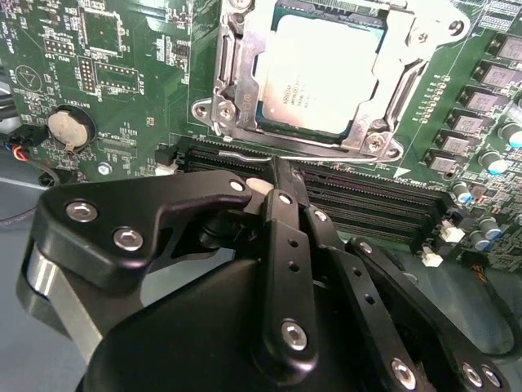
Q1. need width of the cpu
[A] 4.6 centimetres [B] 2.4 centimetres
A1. [A]

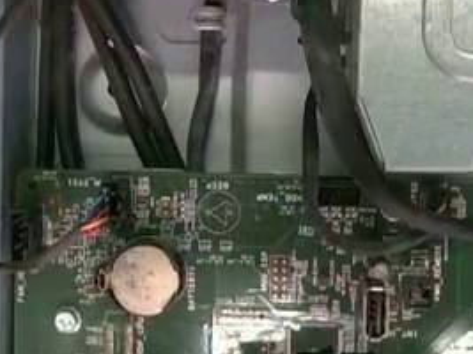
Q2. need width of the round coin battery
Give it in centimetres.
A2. 2.0 centimetres

